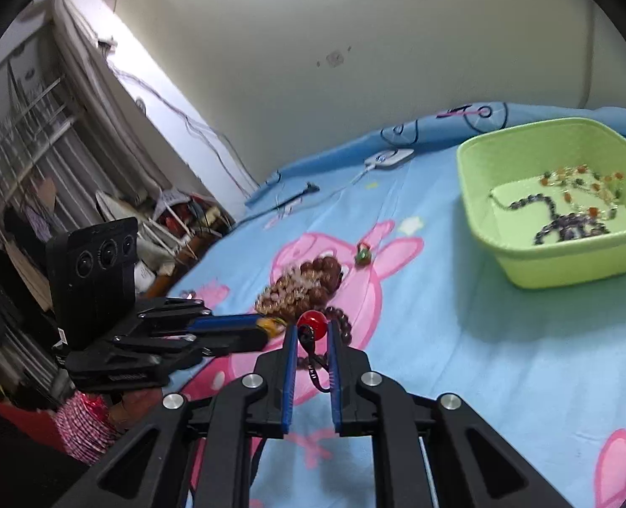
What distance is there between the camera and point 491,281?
0.480ft

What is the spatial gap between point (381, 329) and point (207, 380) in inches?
8.20

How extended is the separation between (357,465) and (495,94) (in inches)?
17.06

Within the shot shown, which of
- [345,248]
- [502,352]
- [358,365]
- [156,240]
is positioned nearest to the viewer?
[358,365]

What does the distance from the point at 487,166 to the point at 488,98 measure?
164 mm

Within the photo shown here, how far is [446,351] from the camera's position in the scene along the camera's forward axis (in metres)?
0.134

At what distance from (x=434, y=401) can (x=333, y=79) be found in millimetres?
497

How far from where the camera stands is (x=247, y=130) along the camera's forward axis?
676 mm

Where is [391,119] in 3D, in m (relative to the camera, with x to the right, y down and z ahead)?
(0.138, -0.238, 0.397)

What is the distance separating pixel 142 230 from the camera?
0.748 meters

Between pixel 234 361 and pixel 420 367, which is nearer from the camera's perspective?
pixel 420 367

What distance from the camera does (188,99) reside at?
27.71 inches

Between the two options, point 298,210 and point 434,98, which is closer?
point 434,98

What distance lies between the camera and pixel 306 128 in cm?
54.3

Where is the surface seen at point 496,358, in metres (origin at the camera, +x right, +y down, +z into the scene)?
(0.103, 0.057, 0.109)

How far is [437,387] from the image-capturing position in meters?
0.120

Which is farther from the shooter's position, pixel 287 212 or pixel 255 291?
pixel 287 212

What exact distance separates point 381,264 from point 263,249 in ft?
0.814

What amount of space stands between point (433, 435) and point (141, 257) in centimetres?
95.3

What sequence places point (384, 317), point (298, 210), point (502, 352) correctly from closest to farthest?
point (502, 352)
point (384, 317)
point (298, 210)

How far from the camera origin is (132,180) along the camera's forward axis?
161.8 cm

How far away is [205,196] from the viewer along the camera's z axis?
840 millimetres

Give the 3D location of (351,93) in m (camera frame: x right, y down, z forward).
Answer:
(0.070, -0.293, 0.404)
